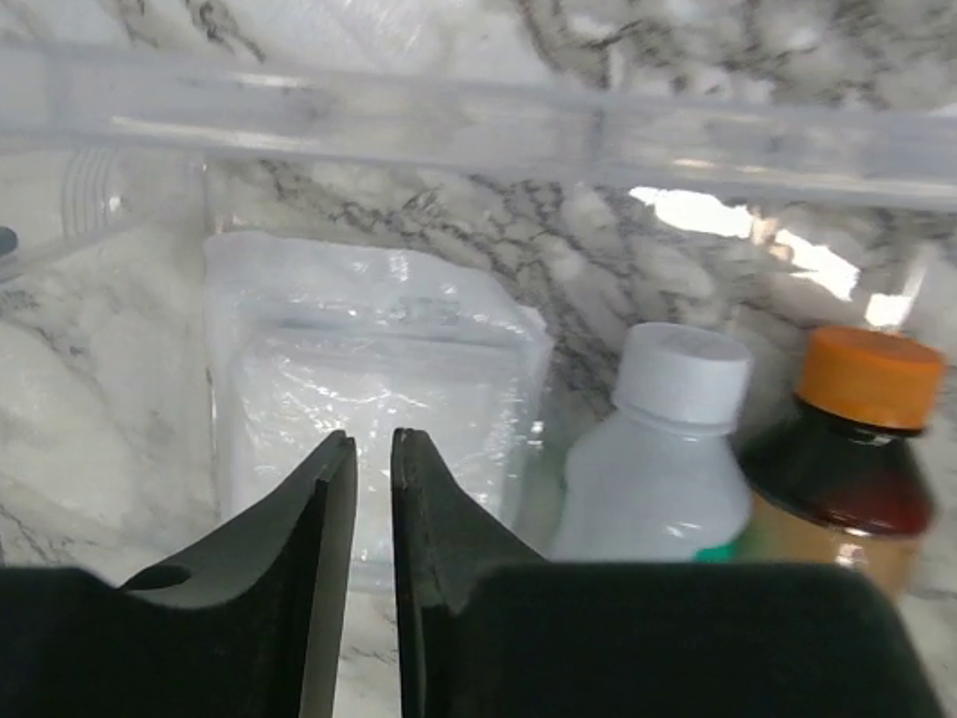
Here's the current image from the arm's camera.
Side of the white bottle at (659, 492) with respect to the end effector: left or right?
Right.
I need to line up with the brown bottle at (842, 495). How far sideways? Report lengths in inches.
4.3 in right.
